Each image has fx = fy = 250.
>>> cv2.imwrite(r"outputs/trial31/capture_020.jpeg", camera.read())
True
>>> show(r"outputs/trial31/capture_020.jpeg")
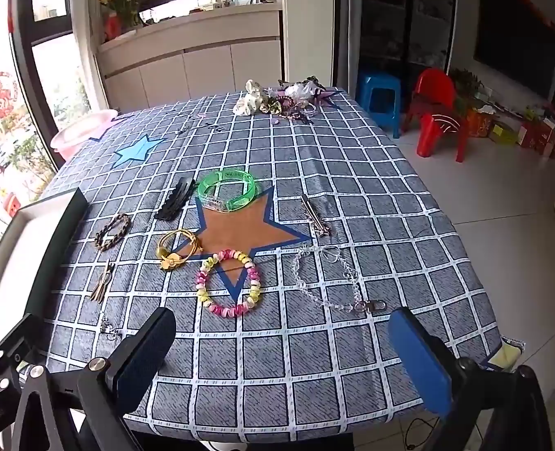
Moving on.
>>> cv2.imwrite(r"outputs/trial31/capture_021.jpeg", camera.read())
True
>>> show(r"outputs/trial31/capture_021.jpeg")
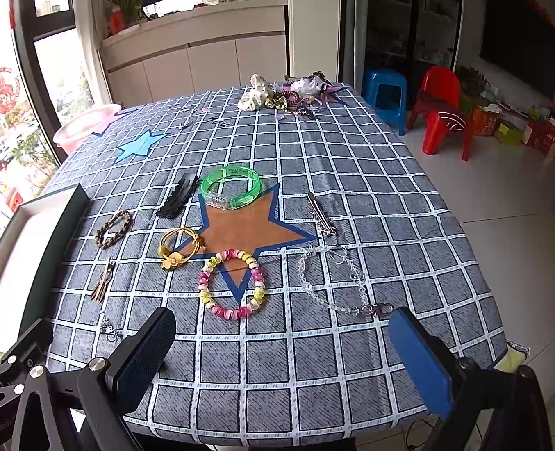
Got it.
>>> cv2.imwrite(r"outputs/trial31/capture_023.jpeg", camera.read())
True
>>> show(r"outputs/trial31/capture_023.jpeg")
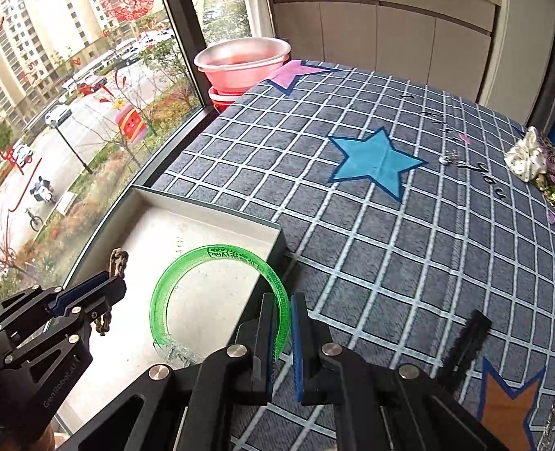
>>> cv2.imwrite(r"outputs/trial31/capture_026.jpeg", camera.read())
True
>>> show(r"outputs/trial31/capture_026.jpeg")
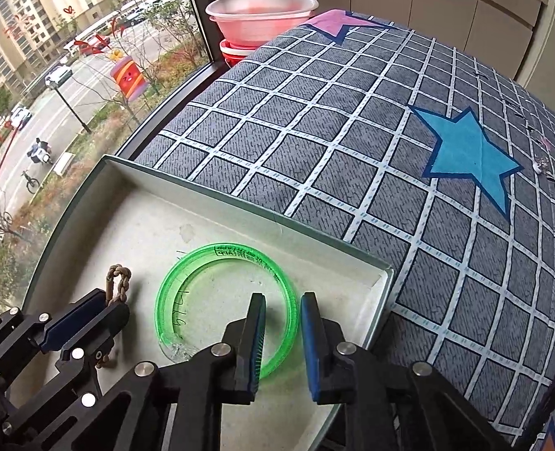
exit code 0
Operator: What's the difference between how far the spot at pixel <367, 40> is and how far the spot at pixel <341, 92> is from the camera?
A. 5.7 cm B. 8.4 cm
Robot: A.
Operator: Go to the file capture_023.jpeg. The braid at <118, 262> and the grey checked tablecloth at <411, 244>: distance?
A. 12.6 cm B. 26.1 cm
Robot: B.
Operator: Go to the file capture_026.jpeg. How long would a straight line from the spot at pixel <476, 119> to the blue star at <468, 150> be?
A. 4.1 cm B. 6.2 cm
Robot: B.
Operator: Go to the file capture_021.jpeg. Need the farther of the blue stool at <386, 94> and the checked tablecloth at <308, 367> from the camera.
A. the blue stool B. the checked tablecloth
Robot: A.
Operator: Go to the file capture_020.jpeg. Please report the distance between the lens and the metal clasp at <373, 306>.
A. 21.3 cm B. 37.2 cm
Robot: A.
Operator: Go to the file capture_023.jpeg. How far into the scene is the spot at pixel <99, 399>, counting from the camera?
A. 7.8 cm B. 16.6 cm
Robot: B.
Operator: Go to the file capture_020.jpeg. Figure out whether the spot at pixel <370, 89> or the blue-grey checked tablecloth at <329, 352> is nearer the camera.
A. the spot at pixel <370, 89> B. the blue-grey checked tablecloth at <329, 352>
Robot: B.
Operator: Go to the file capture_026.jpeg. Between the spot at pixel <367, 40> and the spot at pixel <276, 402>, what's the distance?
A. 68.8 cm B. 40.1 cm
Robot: B.
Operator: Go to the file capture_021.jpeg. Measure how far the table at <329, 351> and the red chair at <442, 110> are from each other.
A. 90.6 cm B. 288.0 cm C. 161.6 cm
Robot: C.
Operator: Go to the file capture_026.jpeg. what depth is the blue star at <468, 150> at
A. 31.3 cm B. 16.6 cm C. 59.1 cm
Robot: B.
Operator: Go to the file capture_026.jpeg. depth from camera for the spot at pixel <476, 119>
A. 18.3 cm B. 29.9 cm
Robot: A.
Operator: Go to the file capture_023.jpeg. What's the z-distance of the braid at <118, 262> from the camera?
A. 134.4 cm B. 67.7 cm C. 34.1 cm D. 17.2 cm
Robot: D.
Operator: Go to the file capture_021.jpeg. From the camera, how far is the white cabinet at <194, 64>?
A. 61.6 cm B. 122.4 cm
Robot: B.
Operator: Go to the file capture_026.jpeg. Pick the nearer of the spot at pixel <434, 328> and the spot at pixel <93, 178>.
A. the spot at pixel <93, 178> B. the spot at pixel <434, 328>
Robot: B.
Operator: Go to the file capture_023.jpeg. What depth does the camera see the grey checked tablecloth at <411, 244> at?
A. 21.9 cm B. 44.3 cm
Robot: A.
